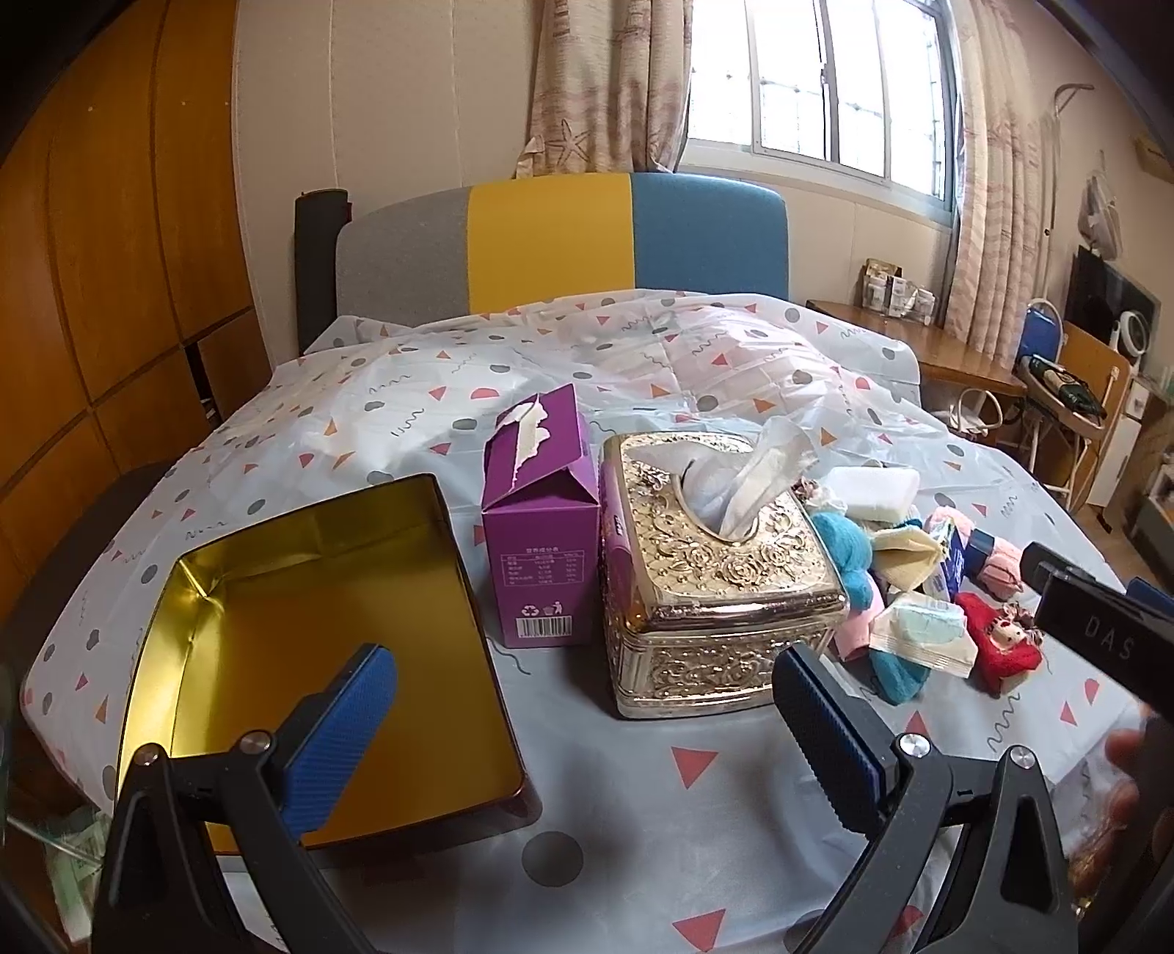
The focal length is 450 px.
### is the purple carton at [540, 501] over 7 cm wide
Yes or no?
no

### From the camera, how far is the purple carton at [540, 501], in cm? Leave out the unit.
22.2

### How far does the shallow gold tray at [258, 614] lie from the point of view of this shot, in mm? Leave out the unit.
306

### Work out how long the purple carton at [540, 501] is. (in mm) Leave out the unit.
161

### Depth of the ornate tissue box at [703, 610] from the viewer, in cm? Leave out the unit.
19.2

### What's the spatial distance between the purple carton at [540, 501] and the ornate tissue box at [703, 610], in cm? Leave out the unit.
9.4

